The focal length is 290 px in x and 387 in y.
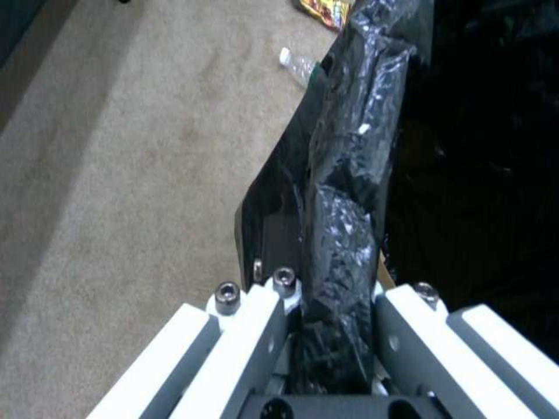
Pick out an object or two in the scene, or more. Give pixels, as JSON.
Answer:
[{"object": "black liner", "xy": [343, 175]}]

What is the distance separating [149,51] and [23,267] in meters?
0.423

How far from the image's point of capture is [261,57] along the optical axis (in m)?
0.742

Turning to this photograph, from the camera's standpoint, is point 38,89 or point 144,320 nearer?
point 144,320

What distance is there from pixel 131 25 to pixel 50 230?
1.348ft

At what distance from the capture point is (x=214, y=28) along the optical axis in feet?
2.424

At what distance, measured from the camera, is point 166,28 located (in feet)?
2.304

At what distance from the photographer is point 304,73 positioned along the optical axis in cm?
72.0

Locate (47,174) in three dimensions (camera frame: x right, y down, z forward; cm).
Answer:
(-42.5, -4.8, 52.1)

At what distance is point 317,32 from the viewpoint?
0.829m

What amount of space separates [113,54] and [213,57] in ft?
0.736

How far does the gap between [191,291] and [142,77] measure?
1.270ft

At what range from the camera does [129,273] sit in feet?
1.637

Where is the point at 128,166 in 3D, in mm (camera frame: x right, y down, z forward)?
(-297, -64, 563)

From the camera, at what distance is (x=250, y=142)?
2.125 feet

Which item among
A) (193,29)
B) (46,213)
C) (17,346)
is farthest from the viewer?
(193,29)

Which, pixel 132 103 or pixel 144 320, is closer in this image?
pixel 144 320

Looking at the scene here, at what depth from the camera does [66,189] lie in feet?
1.709
